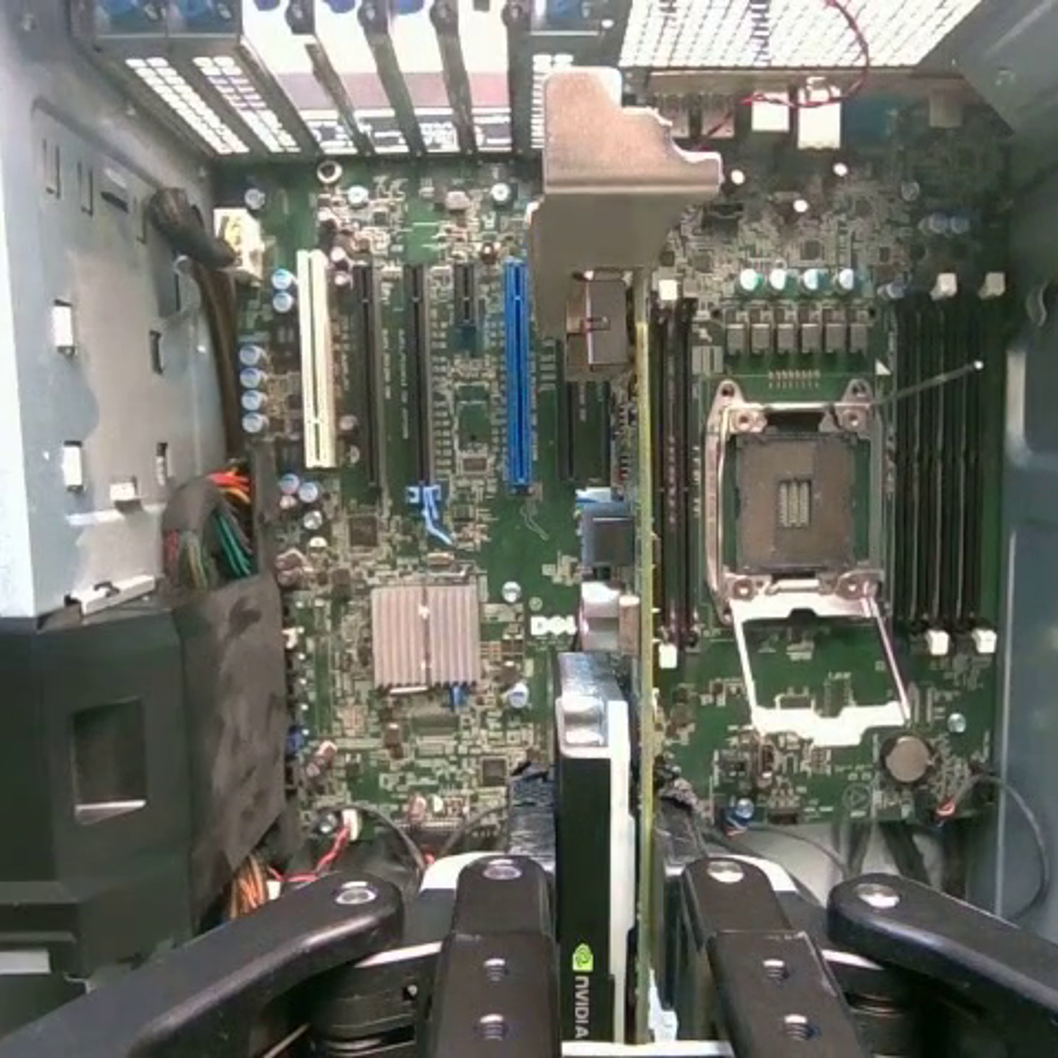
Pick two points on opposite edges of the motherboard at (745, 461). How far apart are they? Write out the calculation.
Physical span ≈ 30.6 cm
Endpoints: (277, 474), (1000, 454)
Apparent span = √((1000 - 277)² + (474 - 454)²) = 723 px
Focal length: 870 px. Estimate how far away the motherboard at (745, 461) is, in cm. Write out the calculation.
Depth = focal length · physical span / apparent span = 870 · 30.6 / 723 = 36.8 cm
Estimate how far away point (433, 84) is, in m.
0.28
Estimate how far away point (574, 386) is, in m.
0.36
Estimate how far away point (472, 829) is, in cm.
37.8
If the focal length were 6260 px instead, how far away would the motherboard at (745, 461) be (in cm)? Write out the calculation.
Depth = focal length · physical span / apparent span = 6260 · 30.6 / 723 = 264.9 cm
